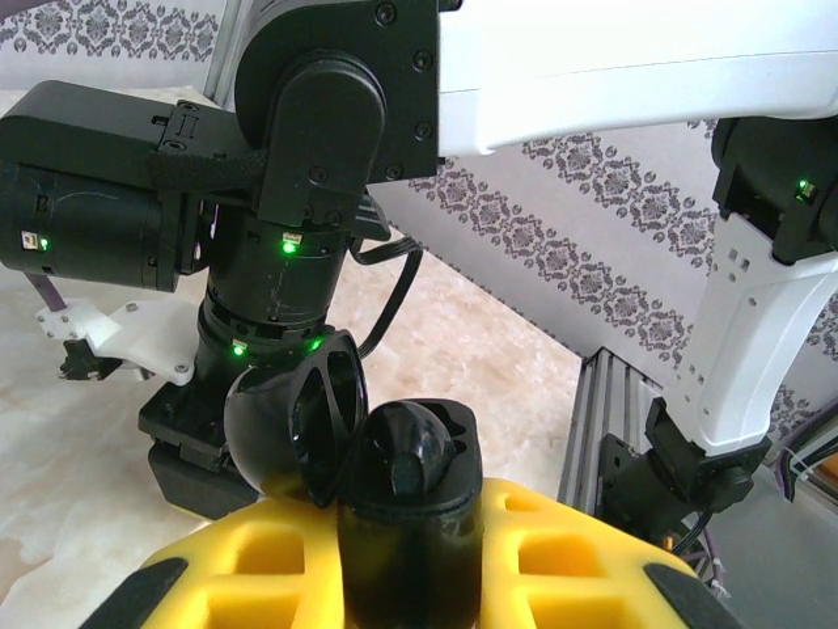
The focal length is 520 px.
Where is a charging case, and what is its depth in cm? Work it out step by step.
Location: (409, 551)
Edges: (338, 514), (481, 514)
Size in the image = 481 − 338 = 143 px
Physical size ≈ 1.9 cm
Distance from the camera = focal length × physical size / size in the image = 520 × 1.9 / 143 = 6.9 cm
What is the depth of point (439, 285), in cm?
67.7
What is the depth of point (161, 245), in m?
0.191
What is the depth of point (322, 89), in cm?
14.9
